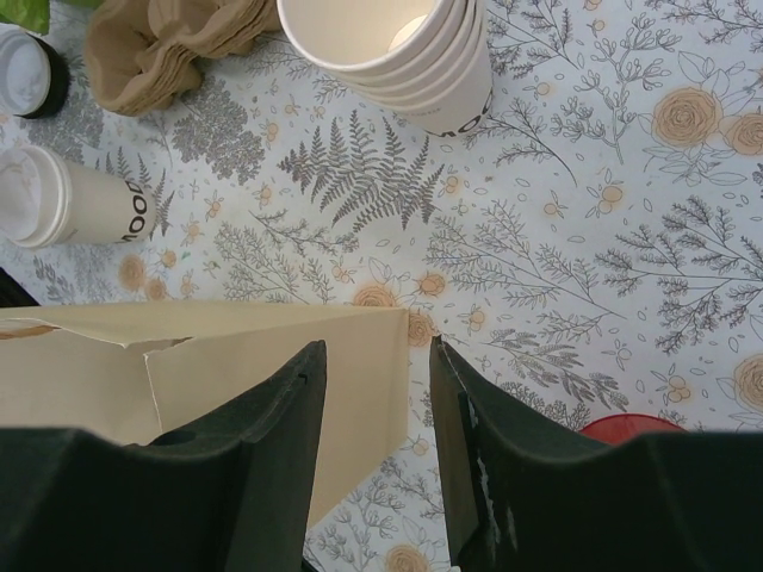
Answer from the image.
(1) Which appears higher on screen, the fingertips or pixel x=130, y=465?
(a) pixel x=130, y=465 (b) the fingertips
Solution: b
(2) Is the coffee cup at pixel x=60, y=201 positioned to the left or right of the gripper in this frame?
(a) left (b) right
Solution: a
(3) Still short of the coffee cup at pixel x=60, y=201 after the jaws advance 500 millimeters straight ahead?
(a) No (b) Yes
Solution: a
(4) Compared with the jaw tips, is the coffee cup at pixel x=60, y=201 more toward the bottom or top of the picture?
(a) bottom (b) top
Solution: b
